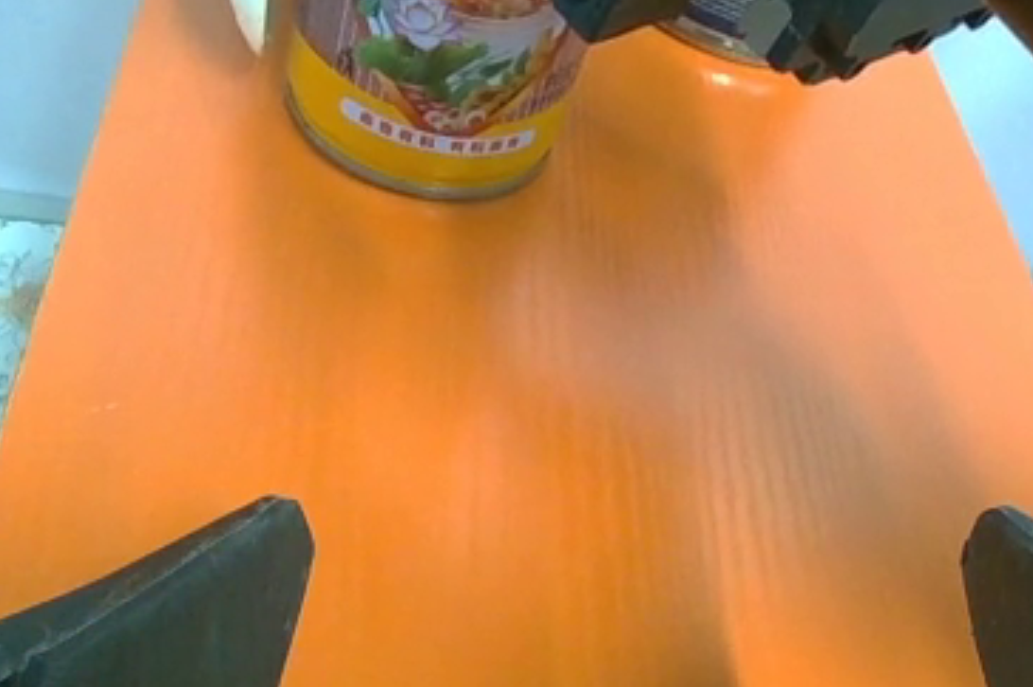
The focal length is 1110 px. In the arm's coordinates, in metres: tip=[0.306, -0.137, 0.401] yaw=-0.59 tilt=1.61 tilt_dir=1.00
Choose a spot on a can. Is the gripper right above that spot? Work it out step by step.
Can: pixel (432, 61)
Going straight down, the gripper lands at: (534, 682)
Error right in the picture ≈ -0.040 m
Error up in the picture ≈ 0.109 m
Picture right, in the arm's axes = (cos(yaw), sin(yaw)) = (cos(-0.59), sin(-0.59)) = (0.831, -0.556)
Picture up, in the arm's axes = (-sin(yaw), cos(yaw)) = (0.556, 0.831)
Move = error right × picture right + error up × picture up = -0.040 × (0.831, -0.556) + 0.109 × (0.556, 0.831) = (0.027, 0.113) m
Target = tip + move = (0.306, -0.137) + (0.027, 0.113) = (0.333, -0.024) m
Length of the move = √(0.027² + 0.113²) = 0.116 m
Lined up (within 0.02 m)? 0.116 ≥ 0.02, so no
